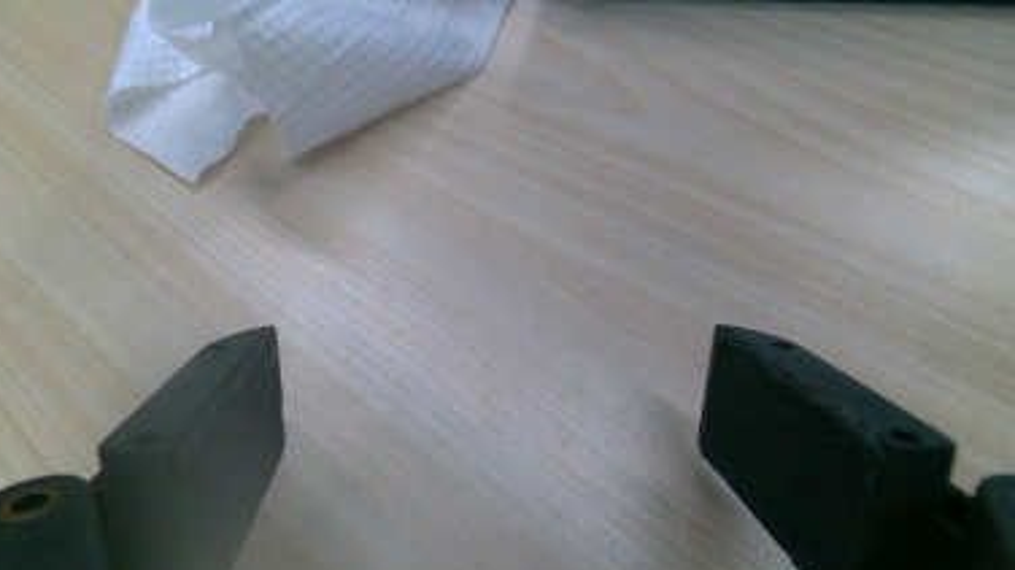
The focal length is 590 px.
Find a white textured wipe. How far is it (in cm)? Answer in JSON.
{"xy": [317, 63], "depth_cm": 13.3}
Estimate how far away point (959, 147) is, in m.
0.140
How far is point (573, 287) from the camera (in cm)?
13.0
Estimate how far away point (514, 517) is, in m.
0.107
